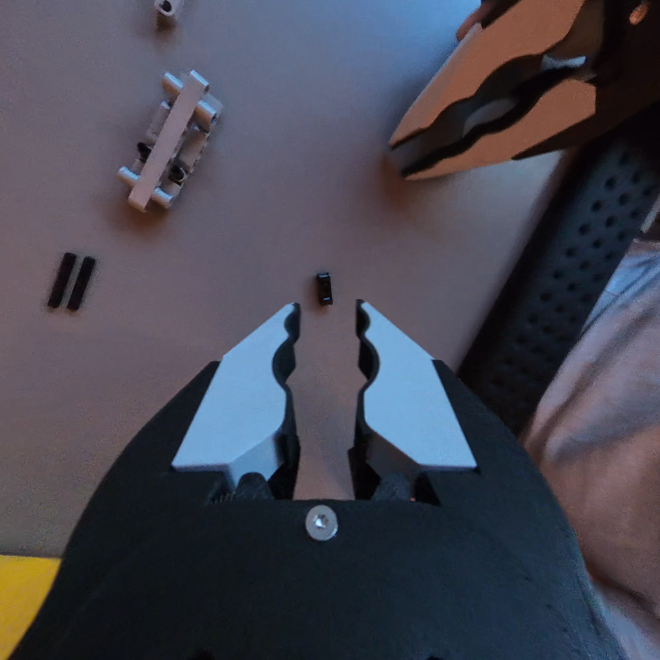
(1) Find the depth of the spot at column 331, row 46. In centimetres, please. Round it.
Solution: around 17 centimetres
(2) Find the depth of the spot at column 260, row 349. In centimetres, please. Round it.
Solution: around 10 centimetres
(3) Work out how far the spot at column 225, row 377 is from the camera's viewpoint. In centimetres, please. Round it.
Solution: around 9 centimetres
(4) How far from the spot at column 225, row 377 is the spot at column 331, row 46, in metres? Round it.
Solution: around 0.20 metres
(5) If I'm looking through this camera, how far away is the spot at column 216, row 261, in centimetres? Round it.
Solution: around 17 centimetres
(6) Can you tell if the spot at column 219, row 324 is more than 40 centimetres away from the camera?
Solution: no
